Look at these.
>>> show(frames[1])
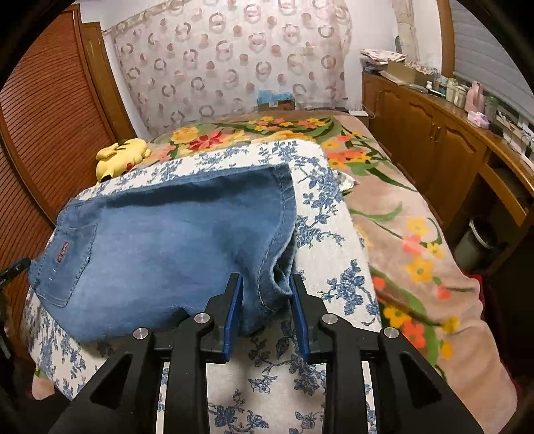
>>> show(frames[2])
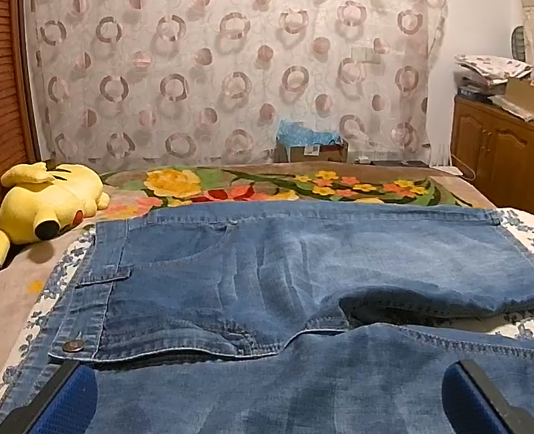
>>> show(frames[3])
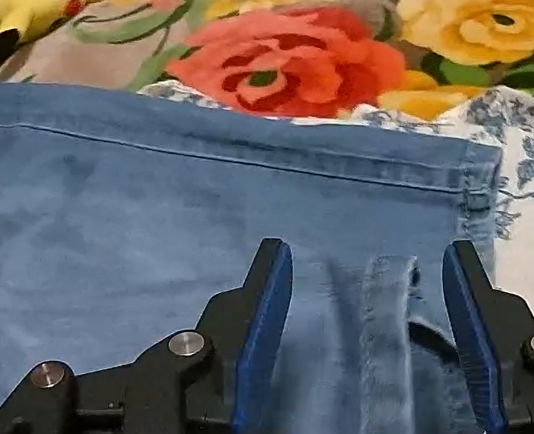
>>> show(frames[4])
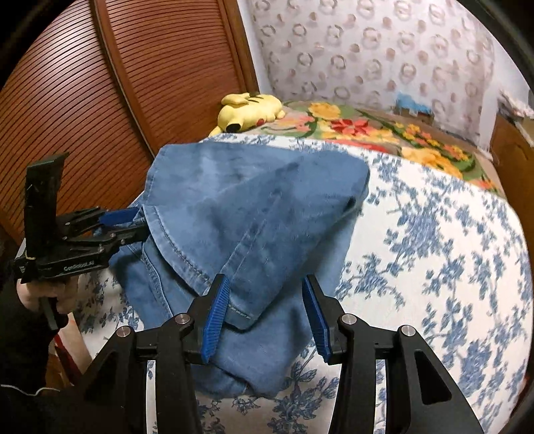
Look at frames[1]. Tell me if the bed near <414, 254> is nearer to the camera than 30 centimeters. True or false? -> false
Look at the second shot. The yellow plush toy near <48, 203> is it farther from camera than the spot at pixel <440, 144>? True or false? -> false
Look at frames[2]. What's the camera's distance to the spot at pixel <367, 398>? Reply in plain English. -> Approximately 23.9 centimeters.
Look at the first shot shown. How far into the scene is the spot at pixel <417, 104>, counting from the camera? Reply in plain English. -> Approximately 87.8 centimeters.
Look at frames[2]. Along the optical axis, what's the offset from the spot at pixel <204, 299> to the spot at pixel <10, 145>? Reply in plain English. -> Around 66.5 centimeters deeper.
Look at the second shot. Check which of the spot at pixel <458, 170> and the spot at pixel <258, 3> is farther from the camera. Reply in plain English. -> I think the spot at pixel <458, 170>.
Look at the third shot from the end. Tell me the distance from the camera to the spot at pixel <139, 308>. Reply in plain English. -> Close to 32.5 centimeters.
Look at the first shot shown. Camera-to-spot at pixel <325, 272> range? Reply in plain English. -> Depth: 23.9 centimeters.
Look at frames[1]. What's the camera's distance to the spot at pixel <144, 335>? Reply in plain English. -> It's roughly 6.9 centimeters from the lens.
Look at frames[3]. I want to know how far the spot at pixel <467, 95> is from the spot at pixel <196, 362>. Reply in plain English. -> Approximately 63.9 centimeters.
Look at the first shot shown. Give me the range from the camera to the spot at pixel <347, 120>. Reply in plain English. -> Maybe 110.5 centimeters.
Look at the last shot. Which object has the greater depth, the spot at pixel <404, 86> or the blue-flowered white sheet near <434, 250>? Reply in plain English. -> The spot at pixel <404, 86>.
